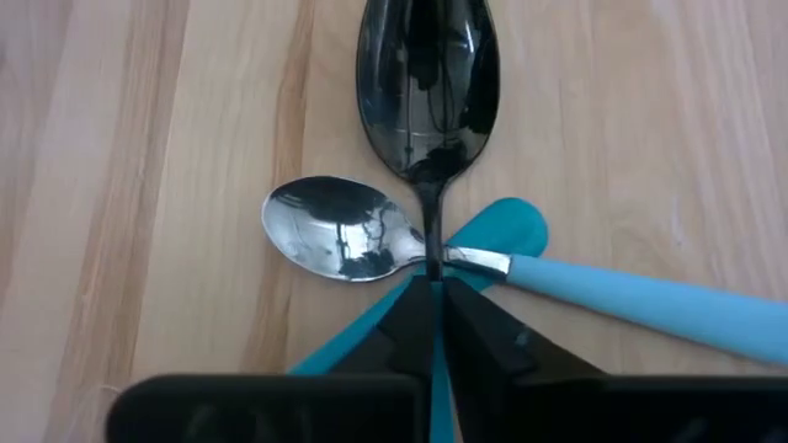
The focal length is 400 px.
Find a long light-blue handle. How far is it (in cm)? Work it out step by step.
Pixel: (729, 320)
Edge pixels: (646, 326), (655, 278)
Size in pixels = sqrt((655 - 646)^2 + (326 - 278)^2) = 49 px
Real size ≈ 1.2 cm
Distance from the camera = focal length * real size / size in pixels = 400 * 1.2 / 49 = 9.8 cm
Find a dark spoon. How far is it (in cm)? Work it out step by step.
Pixel: (427, 78)
Edge pixels: (369, 140), (485, 140)
Size in pixels = 485 - 369 = 116 px
Real size ≈ 3.3 cm
Distance from the camera = focal length * real size / size in pixels = 400 * 3.3 / 116 = 11.4 cm
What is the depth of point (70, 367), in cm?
11.3
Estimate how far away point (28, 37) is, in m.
0.134
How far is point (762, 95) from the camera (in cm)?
11.1
